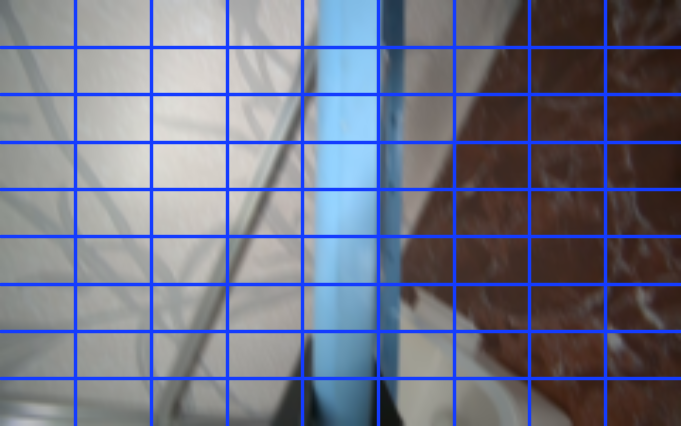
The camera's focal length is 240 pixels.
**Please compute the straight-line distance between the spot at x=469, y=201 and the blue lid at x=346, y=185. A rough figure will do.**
50cm

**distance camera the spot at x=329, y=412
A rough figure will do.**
6cm

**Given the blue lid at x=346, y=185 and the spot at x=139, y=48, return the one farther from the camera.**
The spot at x=139, y=48

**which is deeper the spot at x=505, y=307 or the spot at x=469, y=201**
The spot at x=469, y=201

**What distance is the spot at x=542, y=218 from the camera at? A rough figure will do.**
36cm

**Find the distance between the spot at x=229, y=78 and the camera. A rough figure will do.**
45cm

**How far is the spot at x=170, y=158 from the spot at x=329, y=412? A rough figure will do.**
52cm

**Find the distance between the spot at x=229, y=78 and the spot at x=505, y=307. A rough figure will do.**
60cm

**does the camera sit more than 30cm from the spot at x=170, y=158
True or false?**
True

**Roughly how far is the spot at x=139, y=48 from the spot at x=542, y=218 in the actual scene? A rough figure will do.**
70cm

